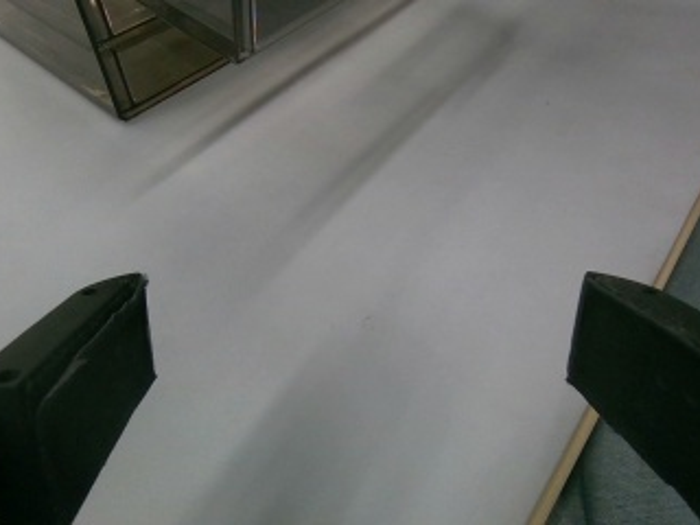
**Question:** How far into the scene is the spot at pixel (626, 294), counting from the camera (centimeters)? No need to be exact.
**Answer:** 9cm.

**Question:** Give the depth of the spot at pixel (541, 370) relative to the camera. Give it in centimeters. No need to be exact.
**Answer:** It's roughly 17cm from the lens.

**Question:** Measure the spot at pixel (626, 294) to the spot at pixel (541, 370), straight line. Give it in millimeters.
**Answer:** Best guess: 88mm.

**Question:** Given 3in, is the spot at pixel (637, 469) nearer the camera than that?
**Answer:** no

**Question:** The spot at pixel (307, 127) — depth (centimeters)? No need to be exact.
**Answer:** Approximately 23cm.

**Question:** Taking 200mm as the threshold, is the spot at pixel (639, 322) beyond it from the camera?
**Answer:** no

